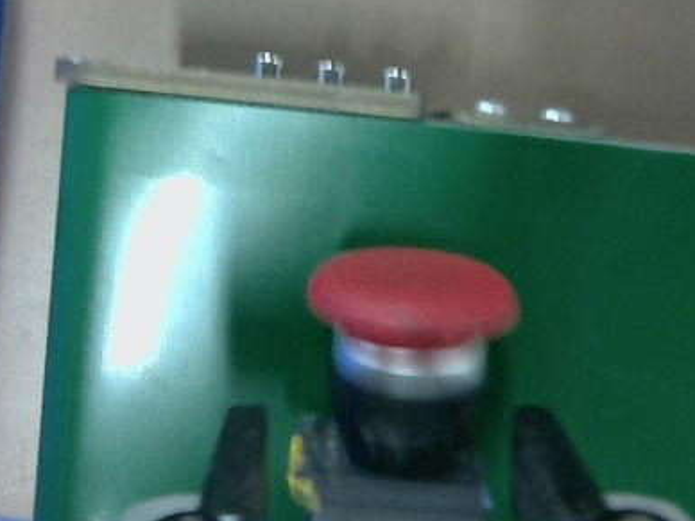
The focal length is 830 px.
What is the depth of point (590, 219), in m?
0.177
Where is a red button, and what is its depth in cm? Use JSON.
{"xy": [411, 298], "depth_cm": 16.0}
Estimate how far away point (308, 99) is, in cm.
17.7
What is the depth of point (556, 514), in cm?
12.2
